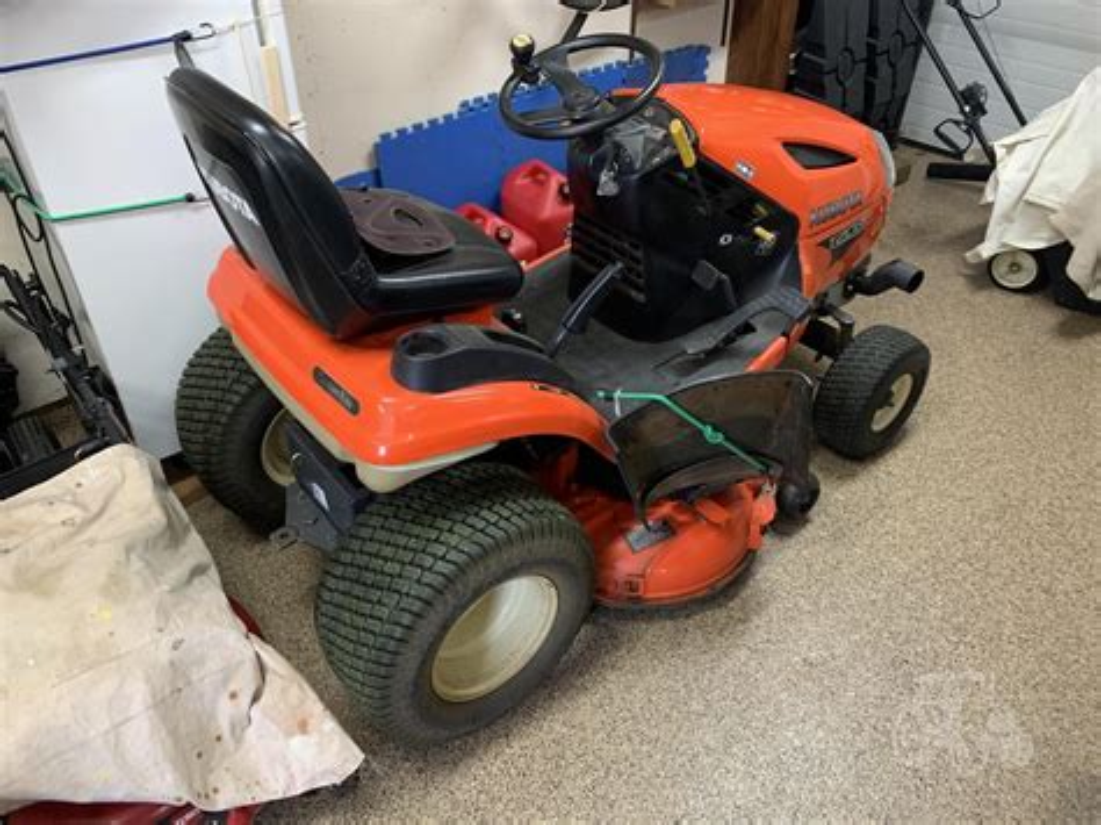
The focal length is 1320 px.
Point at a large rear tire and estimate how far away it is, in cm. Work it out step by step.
Pixel: (454, 600)
Endpoints: (358, 698), (553, 500)
Apparent size = √((553 − 358)² + (698 − 500)²) = 278 px
Actual size ≈ 50.5 cm
Distance from the camera = focal length × actual size / apparent size = 1320 × 50.5 / 278 = 239.8 cm
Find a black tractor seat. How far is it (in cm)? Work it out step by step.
Pixel: (330, 226)
Endpoints: (168, 96), (498, 300)
Apparent size = √((498 − 168)² + (300 − 96)²) = 388 px
Actual size ≈ 66.5 cm
Distance from the camera = focal length × actual size / apparent size = 1320 × 66.5 / 388 = 226.2 cm
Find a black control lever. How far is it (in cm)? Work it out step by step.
Pixel: (586, 305)
Endpoints: (549, 354), (619, 261)
Apparent size = √((619 − 549)² + (354 − 261)²) = 116 px
Actual size ≈ 25.3 cm
Distance from the camera = focal length × actual size / apparent size = 1320 × 25.3 / 116 = 287.9 cm
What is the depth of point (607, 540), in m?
2.77
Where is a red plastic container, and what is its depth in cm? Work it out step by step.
Pixel: (537, 203)
Endpoints: (521, 163), (556, 247)
Apparent size = √((556 − 521)² + (247 − 163)²) = 91 px
Actual size ≈ 25.2 cm
Distance from the camera = focal length × actual size / apparent size = 1320 × 25.2 / 91 = 365.5 cm
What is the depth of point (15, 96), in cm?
255.1
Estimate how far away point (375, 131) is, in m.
3.46
